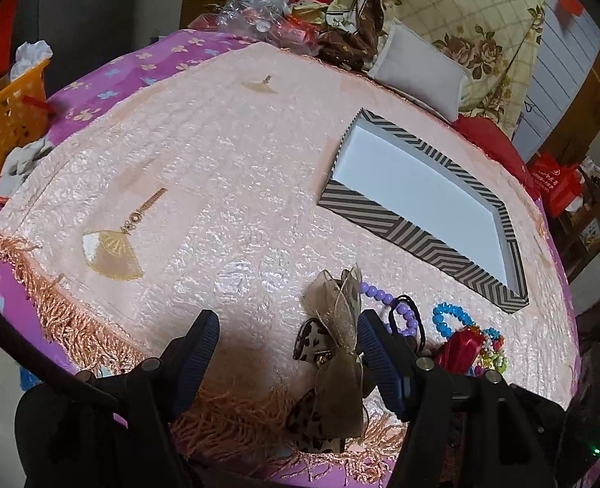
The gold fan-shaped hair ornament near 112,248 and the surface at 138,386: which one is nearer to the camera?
Going with the surface at 138,386.
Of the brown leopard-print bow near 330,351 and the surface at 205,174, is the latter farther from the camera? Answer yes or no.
Yes.
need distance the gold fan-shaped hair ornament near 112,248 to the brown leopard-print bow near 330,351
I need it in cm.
The distance is about 18.9 cm.
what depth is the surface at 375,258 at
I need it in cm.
Roughly 24.3 cm from the viewpoint.
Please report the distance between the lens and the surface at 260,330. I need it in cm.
About 17.3 cm.
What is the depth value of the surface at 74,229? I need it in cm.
I'd estimate 16.0 cm.
